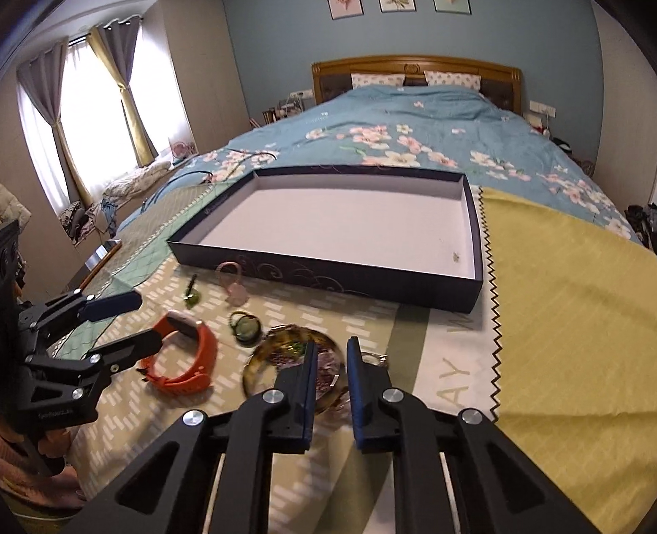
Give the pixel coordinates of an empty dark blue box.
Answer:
(328, 275)

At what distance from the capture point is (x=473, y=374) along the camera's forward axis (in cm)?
12.7

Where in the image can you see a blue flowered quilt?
[413, 118]

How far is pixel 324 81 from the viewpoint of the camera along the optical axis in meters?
1.939

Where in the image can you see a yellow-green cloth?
(560, 308)

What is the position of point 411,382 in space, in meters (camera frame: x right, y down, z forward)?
(0.048, 0.066, 0.133)

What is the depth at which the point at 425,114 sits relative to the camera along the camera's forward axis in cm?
112.3

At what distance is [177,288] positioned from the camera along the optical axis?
231mm

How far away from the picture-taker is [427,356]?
0.143 m

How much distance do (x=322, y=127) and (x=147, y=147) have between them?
206.7 centimetres

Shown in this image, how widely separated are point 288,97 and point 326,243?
8.833 feet

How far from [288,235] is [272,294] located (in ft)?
0.268

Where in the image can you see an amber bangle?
(261,363)

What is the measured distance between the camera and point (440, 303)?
0.165 m

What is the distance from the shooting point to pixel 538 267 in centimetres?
17.8

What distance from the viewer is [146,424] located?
12.4 cm

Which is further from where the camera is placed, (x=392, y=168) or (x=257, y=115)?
(x=257, y=115)

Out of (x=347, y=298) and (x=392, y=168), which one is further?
(x=392, y=168)

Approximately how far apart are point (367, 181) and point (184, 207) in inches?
12.33

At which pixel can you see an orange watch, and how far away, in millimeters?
[206, 351], 156 millimeters

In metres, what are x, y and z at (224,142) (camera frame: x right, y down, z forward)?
(-1.107, -1.361, 2.407)

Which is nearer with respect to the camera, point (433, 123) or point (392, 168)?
point (392, 168)
